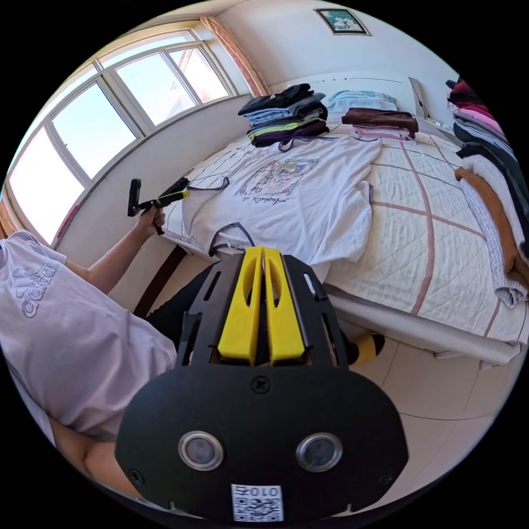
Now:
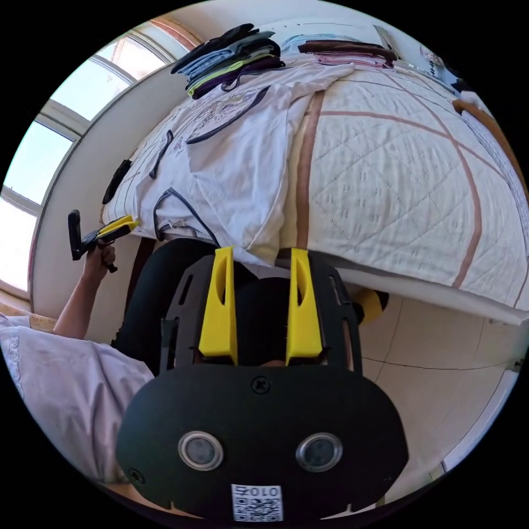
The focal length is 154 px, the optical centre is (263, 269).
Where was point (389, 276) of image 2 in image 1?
[368, 305]
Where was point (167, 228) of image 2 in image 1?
[223, 247]
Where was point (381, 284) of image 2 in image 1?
[363, 311]
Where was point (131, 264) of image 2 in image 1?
[158, 266]
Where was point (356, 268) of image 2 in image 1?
[347, 297]
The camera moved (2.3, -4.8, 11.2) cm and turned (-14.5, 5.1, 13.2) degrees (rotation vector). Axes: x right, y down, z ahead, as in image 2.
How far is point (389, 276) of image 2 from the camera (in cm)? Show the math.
In image 1: (368, 305)
Lens distortion: too large to triangulate
Estimated depth ≈ 14.3 cm
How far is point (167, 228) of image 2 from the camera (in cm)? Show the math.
In image 1: (223, 247)
Lens distortion: too large to triangulate
Estimated depth ≈ 26.7 cm
